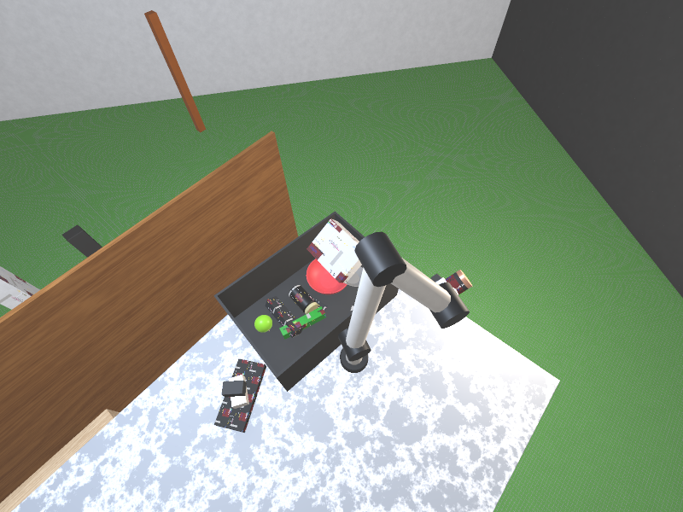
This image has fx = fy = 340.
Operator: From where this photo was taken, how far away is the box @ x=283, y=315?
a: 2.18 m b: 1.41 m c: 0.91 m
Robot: b
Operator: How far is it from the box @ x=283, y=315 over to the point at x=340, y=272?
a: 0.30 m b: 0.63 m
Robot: a
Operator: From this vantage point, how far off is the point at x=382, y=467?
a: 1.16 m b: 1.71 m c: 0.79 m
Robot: a
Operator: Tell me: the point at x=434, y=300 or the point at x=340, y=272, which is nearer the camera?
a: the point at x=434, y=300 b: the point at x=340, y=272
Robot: a
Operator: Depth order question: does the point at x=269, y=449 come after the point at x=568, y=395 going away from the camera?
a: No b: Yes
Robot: a
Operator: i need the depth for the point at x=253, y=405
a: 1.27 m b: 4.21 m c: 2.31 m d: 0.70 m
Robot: a
